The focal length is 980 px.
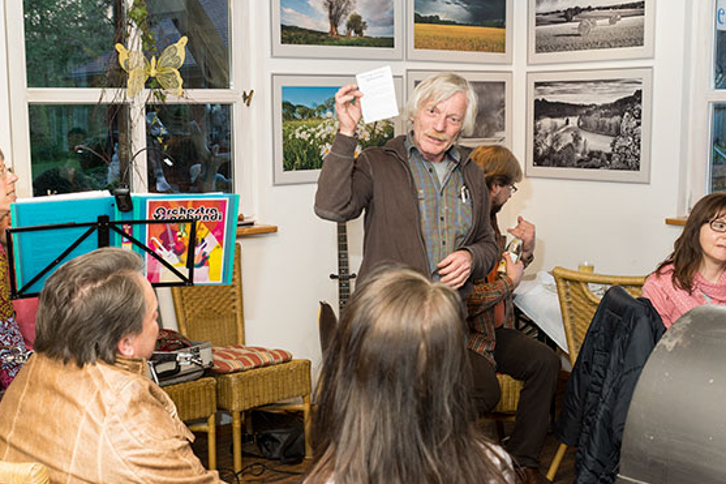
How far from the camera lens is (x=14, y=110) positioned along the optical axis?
384 cm

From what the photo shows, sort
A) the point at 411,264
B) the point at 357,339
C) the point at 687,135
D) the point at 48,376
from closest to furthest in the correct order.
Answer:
the point at 357,339 < the point at 48,376 < the point at 411,264 < the point at 687,135

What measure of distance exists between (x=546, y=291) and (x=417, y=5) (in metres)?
1.60

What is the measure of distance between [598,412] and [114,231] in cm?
162

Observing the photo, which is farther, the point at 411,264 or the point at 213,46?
the point at 213,46

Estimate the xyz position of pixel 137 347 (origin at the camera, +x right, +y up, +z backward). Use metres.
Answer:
(-0.47, -0.22, -2.06)

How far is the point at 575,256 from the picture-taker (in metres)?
5.23

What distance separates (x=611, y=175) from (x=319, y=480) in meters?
3.89

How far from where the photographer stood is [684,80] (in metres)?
4.71

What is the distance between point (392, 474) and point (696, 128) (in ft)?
12.4

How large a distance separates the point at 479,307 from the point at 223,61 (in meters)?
1.67

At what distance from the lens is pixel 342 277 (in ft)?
14.8

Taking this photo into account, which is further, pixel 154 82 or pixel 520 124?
pixel 520 124

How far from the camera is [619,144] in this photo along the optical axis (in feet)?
16.3

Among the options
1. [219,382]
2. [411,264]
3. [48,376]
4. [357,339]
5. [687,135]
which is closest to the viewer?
[357,339]

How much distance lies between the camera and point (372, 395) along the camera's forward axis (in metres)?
1.42

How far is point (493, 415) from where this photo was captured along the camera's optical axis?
4.23 meters

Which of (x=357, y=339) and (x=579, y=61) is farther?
(x=579, y=61)

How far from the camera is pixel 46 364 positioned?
6.67 ft

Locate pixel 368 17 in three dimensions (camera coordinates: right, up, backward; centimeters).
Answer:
(3, 109, -480)

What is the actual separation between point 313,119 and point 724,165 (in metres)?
1.98

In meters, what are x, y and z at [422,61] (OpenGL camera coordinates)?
(0.31, 0.92, -5.03)

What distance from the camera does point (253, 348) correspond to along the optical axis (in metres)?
4.22
